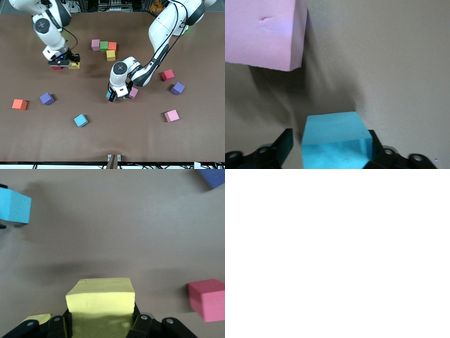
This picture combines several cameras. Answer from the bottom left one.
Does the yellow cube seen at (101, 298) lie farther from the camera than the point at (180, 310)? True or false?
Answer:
False.
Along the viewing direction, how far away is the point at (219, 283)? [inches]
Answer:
11.0
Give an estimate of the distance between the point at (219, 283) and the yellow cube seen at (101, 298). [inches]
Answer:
11.0
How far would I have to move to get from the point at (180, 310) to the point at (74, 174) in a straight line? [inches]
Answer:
15.8
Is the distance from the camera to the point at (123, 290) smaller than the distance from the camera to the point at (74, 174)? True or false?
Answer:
True.
